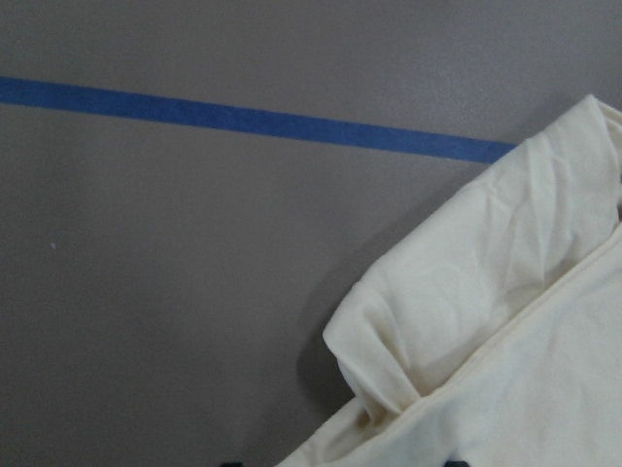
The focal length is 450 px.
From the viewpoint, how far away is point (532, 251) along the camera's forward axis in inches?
6.65

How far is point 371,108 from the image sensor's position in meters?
0.179

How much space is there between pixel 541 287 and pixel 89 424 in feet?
0.536

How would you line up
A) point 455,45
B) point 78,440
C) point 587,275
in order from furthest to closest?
point 455,45
point 587,275
point 78,440

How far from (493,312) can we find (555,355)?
0.093ft

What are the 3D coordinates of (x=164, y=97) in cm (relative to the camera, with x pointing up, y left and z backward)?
(5.1, 5.4, -16.8)

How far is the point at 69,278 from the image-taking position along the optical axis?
0.150m

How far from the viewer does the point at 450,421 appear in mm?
148

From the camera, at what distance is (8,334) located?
0.144 meters

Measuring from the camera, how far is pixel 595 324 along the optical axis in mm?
170

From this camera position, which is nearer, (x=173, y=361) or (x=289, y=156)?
(x=173, y=361)

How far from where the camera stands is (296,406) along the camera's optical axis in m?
0.153

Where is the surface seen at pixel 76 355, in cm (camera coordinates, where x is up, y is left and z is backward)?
(-3.9, 7.6, -14.6)

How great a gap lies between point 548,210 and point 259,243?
0.111 meters

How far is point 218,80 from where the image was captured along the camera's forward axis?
0.565 feet

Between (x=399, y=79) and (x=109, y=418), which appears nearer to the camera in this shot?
(x=109, y=418)

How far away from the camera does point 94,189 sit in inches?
6.19

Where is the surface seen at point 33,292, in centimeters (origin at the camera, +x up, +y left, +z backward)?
(-1.8, 9.1, -14.8)

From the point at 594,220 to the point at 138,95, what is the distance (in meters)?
0.180

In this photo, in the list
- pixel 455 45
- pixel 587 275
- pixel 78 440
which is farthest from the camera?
pixel 455 45

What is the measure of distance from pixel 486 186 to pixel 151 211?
12.4cm

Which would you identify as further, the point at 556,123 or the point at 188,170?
the point at 556,123

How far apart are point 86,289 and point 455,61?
168 millimetres
